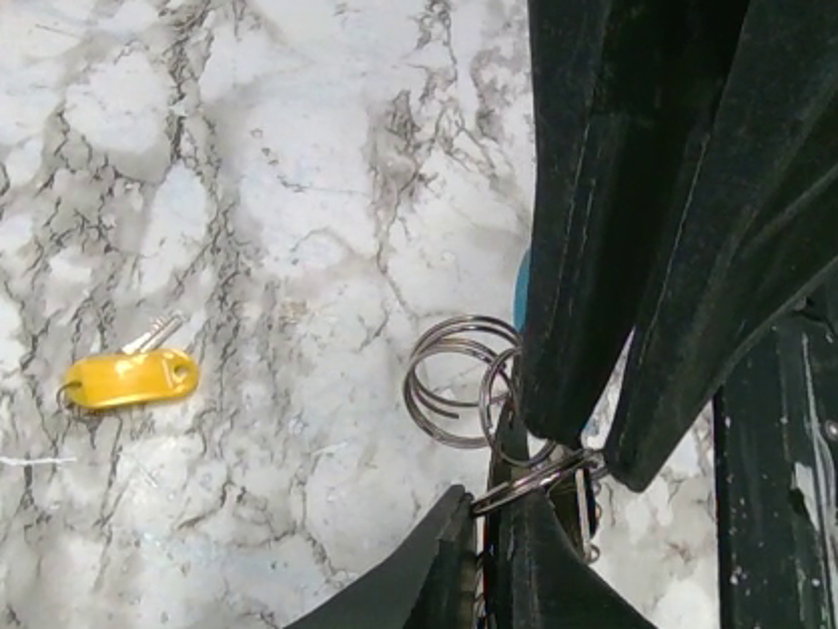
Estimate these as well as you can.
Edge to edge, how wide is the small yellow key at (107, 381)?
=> 2.0 centimetres
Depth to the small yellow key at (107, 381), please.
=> 30.2 centimetres
